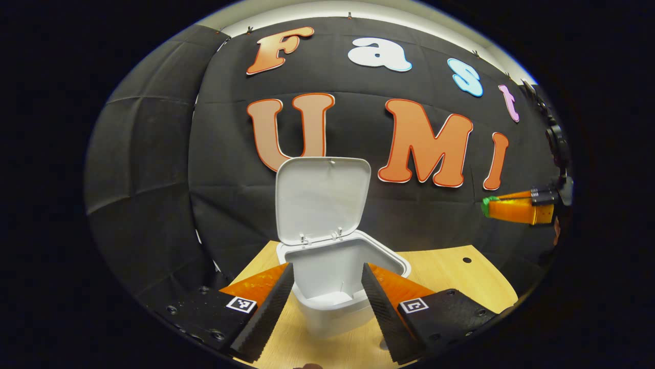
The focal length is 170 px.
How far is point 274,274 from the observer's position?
0.117 meters

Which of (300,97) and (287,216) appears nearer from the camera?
(287,216)

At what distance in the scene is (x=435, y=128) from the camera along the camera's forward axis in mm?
464

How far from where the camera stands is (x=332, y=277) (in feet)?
1.521

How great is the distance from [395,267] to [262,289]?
0.322 m

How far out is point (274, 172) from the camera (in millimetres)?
602

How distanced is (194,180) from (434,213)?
3.567 feet

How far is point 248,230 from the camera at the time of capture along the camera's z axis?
725mm

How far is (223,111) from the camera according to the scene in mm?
514

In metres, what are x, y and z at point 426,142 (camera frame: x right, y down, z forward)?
(0.348, -0.187, 0.486)

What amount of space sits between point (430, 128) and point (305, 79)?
0.486 m

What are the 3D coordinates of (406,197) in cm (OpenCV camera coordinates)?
(30.0, 3.6, 58.0)

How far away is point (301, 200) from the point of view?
0.335m

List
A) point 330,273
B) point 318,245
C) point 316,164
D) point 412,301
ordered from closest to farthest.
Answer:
point 412,301 < point 316,164 < point 318,245 < point 330,273

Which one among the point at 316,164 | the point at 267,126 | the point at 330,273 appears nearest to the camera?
the point at 316,164

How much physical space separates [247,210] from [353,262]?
50.4 cm

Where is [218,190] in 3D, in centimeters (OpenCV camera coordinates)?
(-48.9, 1.1, 61.5)

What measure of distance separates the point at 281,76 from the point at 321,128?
30.2 cm

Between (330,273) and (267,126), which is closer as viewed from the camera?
(330,273)

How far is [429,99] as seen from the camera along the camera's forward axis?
434 mm

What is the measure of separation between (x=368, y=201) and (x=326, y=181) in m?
0.311

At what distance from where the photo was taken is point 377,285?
0.322 ft

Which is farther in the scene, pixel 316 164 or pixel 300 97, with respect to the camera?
pixel 300 97
